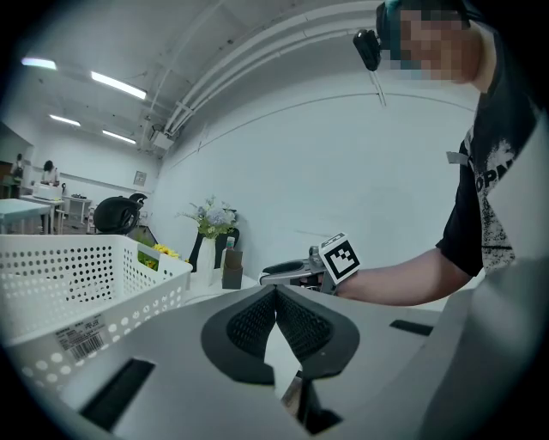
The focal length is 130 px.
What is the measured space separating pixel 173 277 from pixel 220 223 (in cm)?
28.7

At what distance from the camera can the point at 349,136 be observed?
0.699 metres

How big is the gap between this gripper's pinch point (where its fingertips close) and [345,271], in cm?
15.2

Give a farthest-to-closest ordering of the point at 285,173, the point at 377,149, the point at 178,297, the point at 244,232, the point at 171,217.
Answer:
the point at 171,217 → the point at 244,232 → the point at 285,173 → the point at 377,149 → the point at 178,297

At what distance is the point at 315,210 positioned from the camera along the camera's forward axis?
0.780m

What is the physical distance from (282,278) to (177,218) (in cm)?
253.6

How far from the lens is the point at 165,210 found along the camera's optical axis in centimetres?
262.5

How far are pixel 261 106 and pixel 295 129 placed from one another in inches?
28.46

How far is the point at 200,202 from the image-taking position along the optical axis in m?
1.563

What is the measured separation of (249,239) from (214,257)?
0.524 m

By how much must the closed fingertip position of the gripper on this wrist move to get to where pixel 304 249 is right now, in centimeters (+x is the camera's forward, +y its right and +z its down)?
(67.8, 17.5, 12.4)

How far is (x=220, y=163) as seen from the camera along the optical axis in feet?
4.696

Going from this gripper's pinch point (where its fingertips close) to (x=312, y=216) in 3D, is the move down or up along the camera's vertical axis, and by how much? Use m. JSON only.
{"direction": "up", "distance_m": 0.085}

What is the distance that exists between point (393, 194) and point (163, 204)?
425.8cm

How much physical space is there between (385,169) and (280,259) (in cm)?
86.4

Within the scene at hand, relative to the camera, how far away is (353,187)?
2.204 ft

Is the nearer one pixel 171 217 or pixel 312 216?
pixel 312 216

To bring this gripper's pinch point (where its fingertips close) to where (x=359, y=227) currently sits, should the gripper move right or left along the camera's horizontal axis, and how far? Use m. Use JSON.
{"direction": "right", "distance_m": 0.456}

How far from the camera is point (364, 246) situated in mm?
610

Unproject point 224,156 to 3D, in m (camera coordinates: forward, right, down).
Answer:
(1.404, -0.602, -0.770)

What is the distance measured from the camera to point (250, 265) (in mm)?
990

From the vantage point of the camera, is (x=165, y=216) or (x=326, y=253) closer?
(x=326, y=253)

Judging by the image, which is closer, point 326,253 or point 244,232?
point 326,253

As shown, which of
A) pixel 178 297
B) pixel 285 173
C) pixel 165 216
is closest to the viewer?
pixel 178 297

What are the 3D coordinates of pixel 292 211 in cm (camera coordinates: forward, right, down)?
(86.3, 11.6, -6.3)

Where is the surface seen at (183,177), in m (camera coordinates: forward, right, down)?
(2.136, -1.767, -0.845)

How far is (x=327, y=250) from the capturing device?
0.211 m
